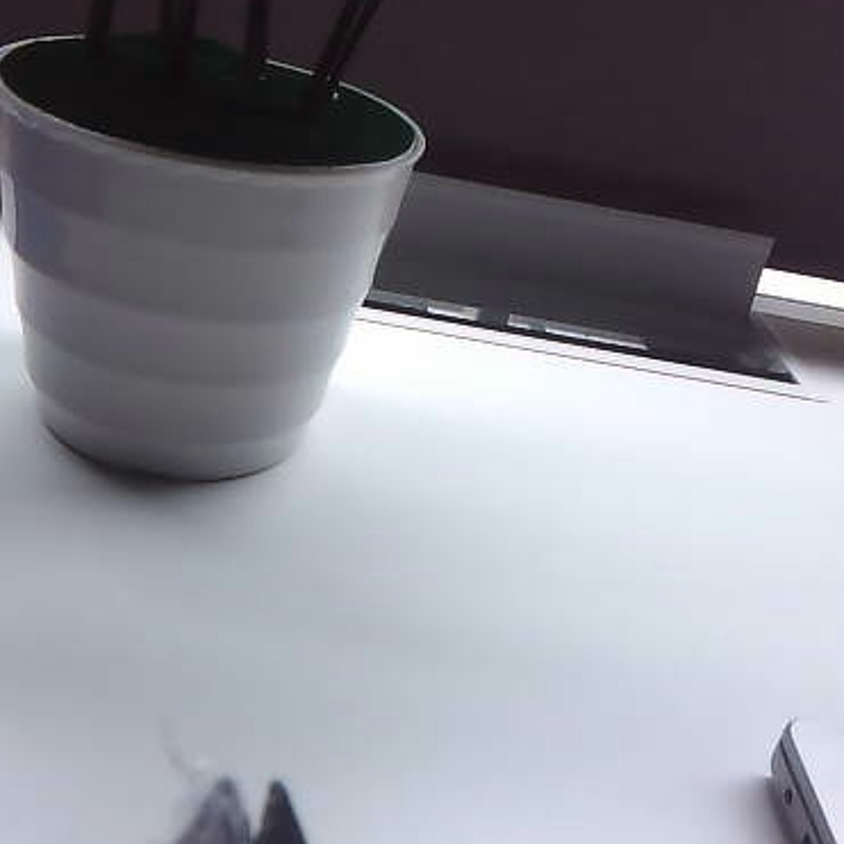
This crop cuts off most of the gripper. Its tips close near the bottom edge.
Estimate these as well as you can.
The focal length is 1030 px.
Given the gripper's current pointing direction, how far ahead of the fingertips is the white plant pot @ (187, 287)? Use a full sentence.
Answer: Moving straight along its axis, the tool tip reaches the level of the white plant pot @ (187, 287) after 25.3 cm.
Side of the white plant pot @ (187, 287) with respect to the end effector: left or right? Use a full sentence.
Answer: To line up with the white plant pot @ (187, 287), the gripper must shift left.
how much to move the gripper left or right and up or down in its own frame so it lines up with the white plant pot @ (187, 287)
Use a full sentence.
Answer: To center the white plant pot @ (187, 287) on the tool axis, the gripper moves 4.6 cm left and 5.1 cm down.
